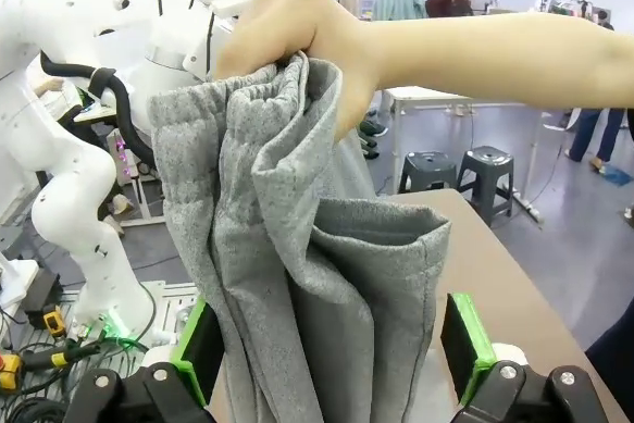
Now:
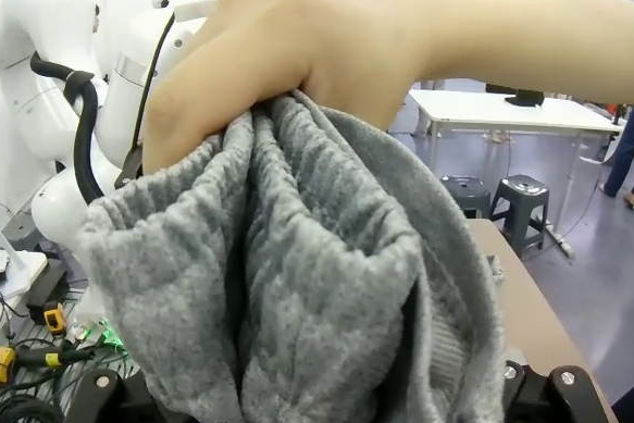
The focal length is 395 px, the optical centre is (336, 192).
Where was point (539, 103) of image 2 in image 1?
hidden
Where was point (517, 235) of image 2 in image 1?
[485, 204]
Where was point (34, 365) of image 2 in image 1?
[40, 368]
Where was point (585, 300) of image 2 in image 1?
[557, 262]
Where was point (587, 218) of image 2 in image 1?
[554, 183]
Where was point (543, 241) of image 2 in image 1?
[511, 209]
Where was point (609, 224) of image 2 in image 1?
[576, 188]
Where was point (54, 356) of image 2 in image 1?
[60, 355]
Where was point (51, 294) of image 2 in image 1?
[47, 298]
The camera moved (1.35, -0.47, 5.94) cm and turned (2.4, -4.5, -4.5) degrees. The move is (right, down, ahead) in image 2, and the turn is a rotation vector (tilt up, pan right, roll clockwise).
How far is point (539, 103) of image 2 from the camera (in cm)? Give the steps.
Same point in image 1: hidden, so can't triangulate
Estimated depth ≈ 198.0 cm
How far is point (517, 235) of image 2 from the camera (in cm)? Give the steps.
Same point in image 1: (485, 204)
Lens distortion: too large to triangulate
Estimated depth ≈ 200.2 cm
